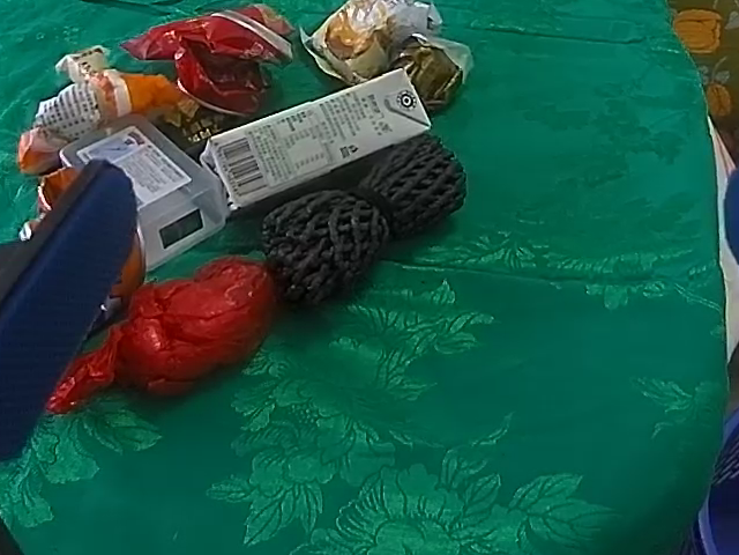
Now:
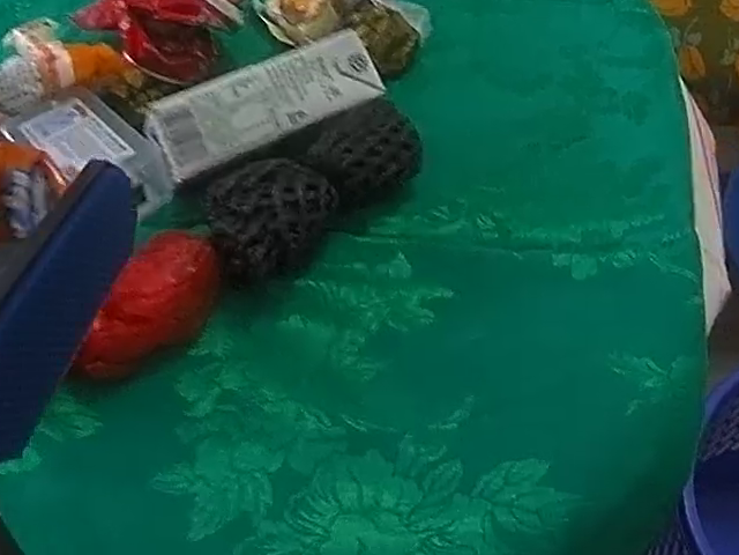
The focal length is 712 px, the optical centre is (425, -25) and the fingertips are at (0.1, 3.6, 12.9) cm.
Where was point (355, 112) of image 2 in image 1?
[403, 147]
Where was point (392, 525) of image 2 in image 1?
[435, 533]
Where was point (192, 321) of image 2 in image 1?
[249, 342]
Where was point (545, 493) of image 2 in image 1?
[577, 505]
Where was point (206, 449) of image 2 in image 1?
[260, 461]
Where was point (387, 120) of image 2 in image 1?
[433, 155]
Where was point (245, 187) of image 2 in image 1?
[301, 217]
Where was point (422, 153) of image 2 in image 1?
[465, 186]
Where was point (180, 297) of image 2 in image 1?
[239, 320]
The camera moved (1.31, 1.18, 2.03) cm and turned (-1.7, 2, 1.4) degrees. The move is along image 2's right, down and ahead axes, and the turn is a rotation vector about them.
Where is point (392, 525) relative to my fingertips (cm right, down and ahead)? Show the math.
In image 1: (435, 533)
Lens distortion: too large to triangulate
Depth ≈ 19.5 cm
Right of the camera ≈ -1.2 cm
Down from the camera ≈ 19.4 cm
Offset = (right, down, depth) - fingertips = (-1.2, 19.4, 19.5) - (0.1, 3.6, 12.9) = (-1.3, 15.8, 6.6) cm
Would the fingertips close on that exact spot? no
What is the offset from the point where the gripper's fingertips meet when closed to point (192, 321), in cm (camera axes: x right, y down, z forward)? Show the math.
In image 1: (249, 342)
Lens distortion: too large to triangulate
Depth ≈ 25.5 cm
Right of the camera ≈ -9.6 cm
Down from the camera ≈ 14.1 cm
Offset = (right, down, depth) - fingertips = (-9.6, 14.1, 25.5) - (0.1, 3.6, 12.9) = (-9.7, 10.5, 12.6) cm
Would the fingertips close on that exact spot? no
